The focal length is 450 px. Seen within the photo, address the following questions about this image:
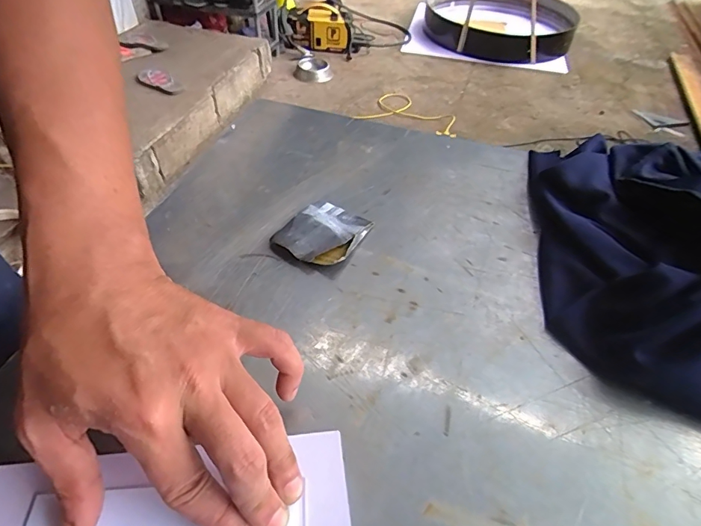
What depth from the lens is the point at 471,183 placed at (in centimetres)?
43.1

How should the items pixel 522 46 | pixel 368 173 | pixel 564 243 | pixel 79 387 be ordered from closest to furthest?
pixel 79 387, pixel 564 243, pixel 368 173, pixel 522 46

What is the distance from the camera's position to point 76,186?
22.3cm

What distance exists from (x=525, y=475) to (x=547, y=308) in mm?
124

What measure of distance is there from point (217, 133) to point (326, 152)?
155.4 cm

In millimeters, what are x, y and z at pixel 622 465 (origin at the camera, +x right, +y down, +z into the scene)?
(154, 115, 255)

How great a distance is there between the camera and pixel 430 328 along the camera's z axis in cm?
31.1

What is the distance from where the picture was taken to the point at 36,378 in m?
0.198

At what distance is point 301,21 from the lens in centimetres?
247.7

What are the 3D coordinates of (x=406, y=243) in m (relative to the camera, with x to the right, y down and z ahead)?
(0.046, -0.016, 0.367)

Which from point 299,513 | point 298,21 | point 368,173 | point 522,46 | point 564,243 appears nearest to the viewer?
point 299,513

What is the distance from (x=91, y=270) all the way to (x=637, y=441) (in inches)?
12.30

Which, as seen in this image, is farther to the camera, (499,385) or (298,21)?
(298,21)

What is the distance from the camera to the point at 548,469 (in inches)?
9.94

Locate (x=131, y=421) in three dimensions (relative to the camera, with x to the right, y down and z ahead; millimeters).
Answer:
(-91, 66, 187)

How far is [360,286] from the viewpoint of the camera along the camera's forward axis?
0.336 m

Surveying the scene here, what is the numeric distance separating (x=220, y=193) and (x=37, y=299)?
21.6 centimetres

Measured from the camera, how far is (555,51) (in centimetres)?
247.8

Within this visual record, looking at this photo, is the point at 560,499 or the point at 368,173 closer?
the point at 560,499

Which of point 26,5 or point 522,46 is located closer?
point 26,5

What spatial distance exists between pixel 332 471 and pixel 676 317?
9.01 inches

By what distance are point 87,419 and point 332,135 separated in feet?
1.191

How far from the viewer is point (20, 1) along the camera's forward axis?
0.230m
